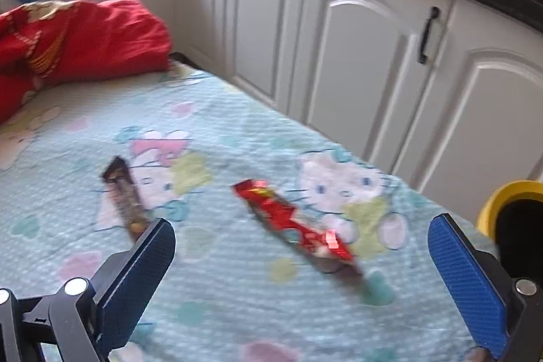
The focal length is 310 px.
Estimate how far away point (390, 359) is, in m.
0.148
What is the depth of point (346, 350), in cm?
15.3
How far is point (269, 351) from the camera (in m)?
0.148
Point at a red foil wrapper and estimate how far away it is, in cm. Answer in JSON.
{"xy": [282, 216], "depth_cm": 21.4}
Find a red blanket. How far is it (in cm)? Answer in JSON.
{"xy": [48, 49], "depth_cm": 28.6}
